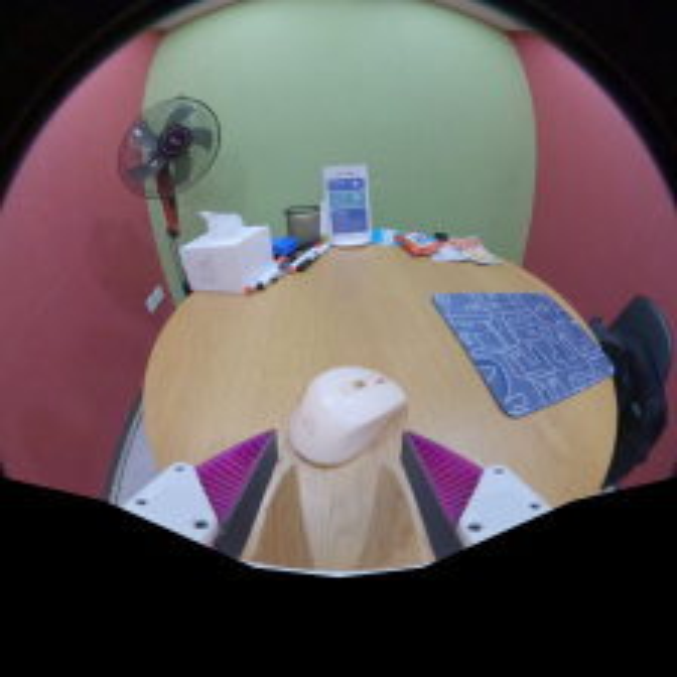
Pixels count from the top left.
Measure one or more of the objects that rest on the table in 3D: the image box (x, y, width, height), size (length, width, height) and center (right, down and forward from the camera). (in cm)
- white computer mouse: [290, 366, 115, 99], [10.0, 6.1, 4.3], [0.6, 6.5, 22.3] cm

